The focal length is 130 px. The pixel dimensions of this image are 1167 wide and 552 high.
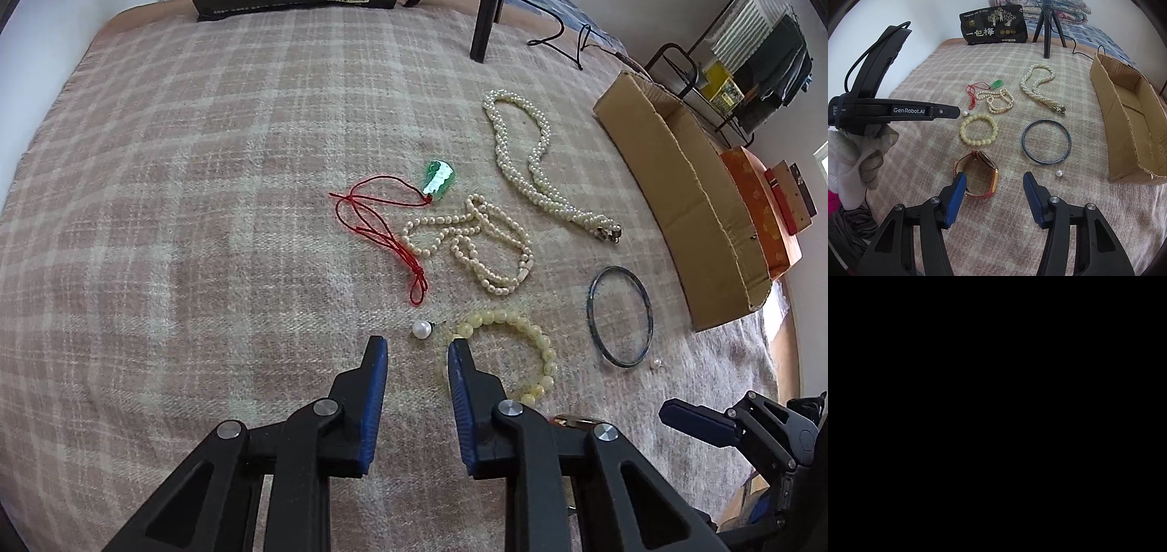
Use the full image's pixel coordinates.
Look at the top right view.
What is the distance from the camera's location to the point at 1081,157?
14.7 centimetres

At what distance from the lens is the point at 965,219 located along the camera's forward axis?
0.455 feet

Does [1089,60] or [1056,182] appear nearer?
[1056,182]

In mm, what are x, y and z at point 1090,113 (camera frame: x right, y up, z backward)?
(161, 46, -173)

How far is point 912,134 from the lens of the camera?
0.221m

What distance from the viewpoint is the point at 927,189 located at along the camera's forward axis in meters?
0.166

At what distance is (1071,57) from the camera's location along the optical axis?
10.37 inches

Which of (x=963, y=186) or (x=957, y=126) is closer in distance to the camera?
(x=963, y=186)

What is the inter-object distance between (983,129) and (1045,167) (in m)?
0.105

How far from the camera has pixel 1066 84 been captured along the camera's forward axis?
0.214 meters

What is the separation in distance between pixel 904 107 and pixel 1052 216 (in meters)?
0.137

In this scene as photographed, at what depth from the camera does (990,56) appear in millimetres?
314

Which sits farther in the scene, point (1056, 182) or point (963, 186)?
point (1056, 182)

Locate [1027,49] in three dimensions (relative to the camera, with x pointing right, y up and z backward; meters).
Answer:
(0.094, 0.266, -0.306)

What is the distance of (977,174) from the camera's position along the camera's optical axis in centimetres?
16.5

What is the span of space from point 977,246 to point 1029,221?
0.072m

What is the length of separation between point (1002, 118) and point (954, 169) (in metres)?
0.104
